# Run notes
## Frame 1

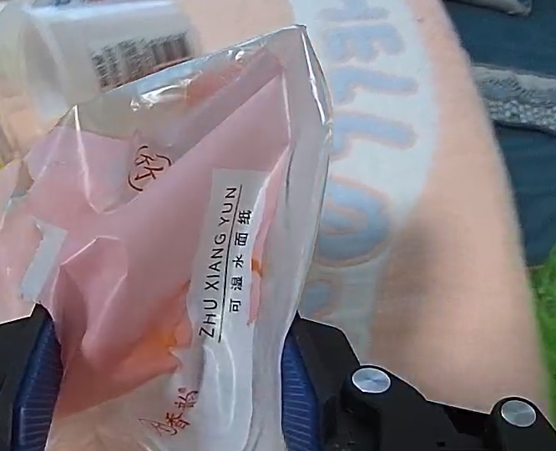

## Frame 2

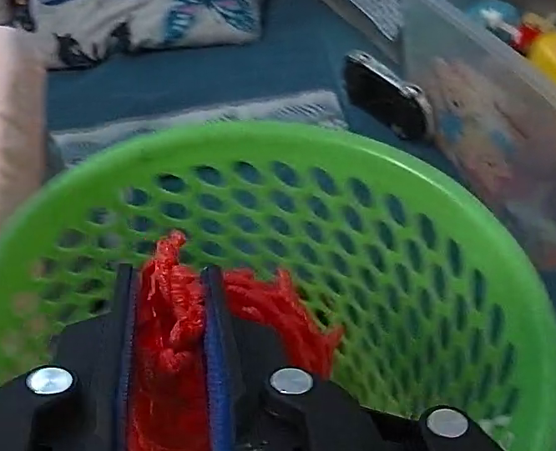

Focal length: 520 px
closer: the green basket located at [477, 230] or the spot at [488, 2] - The green basket located at [477, 230]
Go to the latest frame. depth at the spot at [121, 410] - 3.0 inches
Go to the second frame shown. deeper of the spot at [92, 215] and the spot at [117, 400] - The spot at [92, 215]
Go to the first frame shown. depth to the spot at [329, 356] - 3.7 inches
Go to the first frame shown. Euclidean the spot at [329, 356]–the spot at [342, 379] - 0.3 inches
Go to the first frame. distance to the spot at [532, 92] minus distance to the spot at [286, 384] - 25.6 inches
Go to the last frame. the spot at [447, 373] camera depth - 11.1 inches
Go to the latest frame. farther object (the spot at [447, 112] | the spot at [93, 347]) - The spot at [447, 112]
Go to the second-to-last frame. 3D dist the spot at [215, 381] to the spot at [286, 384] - 0.6 inches
